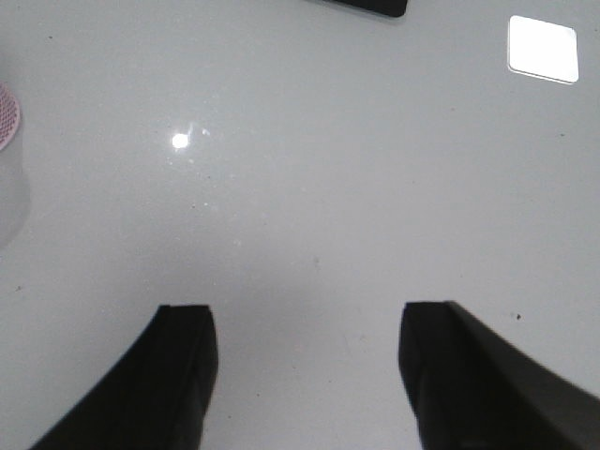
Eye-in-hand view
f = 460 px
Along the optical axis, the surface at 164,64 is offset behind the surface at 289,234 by 5.2 cm.
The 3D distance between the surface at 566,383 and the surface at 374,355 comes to 24.6 cm.
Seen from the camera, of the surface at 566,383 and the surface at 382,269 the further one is the surface at 382,269.
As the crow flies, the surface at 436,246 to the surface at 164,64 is 26.9 cm.
